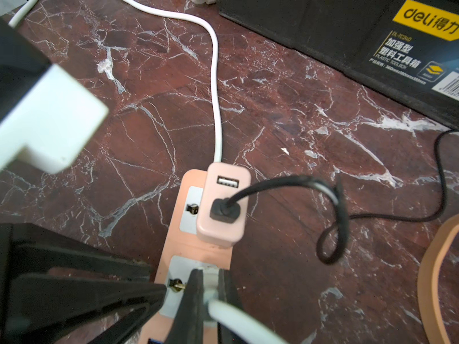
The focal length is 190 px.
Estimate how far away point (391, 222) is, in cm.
17.2
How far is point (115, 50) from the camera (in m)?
0.271
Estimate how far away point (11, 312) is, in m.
0.061
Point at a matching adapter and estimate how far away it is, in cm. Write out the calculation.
Position in the image: (221, 218)
Endpoints: (200, 201), (247, 208)
Size in the image = sqrt((247 - 200)^2 + (208 - 201)^2) = 48 px
Physical size ≈ 2.5 cm
Distance from the camera = focal length * physical size / size in the image = 190 * 2.5 / 48 = 9.9 cm
